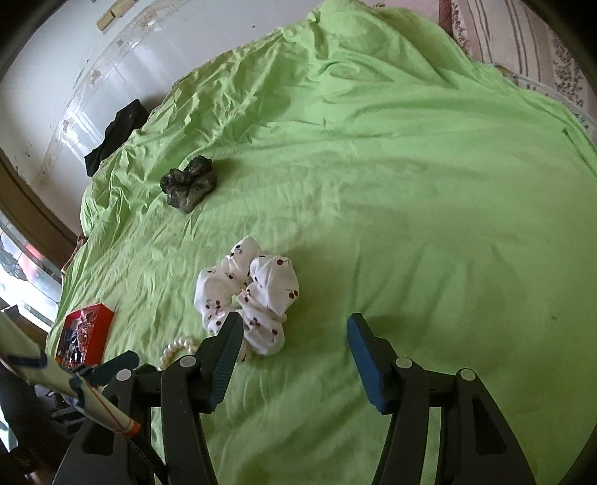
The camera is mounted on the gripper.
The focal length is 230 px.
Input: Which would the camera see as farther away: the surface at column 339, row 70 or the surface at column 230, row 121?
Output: surface at column 230, row 121
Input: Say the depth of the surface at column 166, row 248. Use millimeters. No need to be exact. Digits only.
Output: 288
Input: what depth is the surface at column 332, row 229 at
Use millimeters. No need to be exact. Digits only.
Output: 179
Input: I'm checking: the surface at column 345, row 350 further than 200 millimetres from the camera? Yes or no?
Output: No.
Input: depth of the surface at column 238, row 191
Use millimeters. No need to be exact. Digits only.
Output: 286
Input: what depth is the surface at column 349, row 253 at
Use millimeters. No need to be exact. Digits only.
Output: 159
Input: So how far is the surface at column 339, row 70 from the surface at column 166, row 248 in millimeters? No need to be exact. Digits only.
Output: 343
